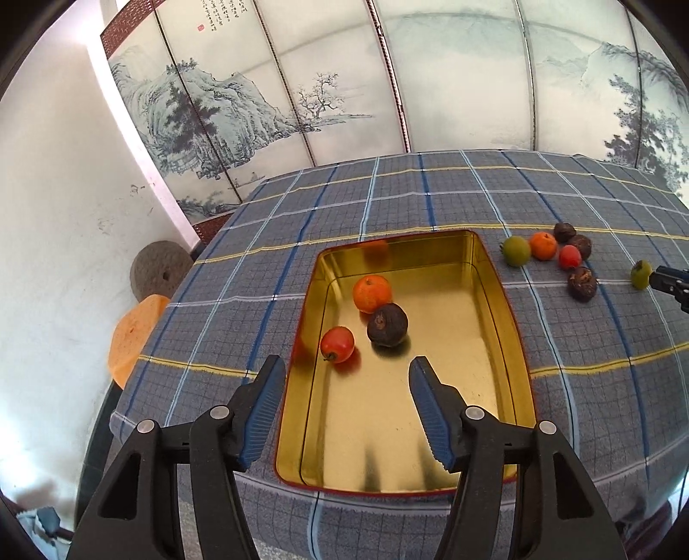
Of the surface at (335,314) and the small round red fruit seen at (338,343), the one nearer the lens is the small round red fruit seen at (338,343).
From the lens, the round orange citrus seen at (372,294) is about 0.255 m away.
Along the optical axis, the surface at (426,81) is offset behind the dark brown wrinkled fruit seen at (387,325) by 0.399 m.
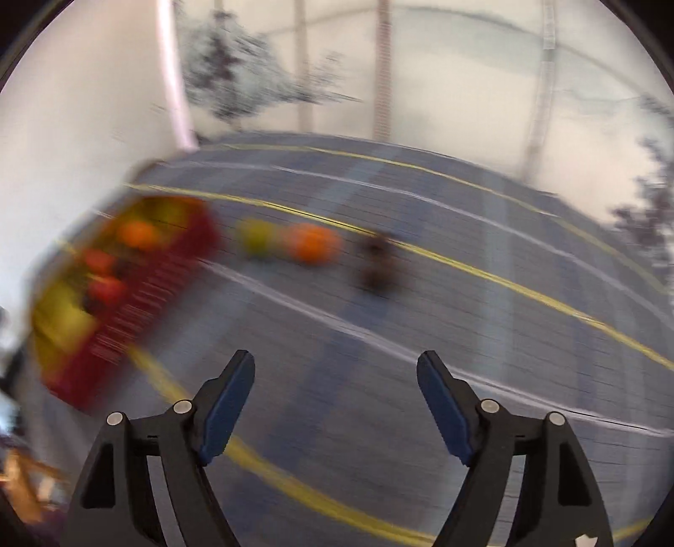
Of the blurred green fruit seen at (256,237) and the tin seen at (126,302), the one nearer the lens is the tin.
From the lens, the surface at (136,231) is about 0.235 m away.
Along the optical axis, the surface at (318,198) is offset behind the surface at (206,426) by 0.245 m.
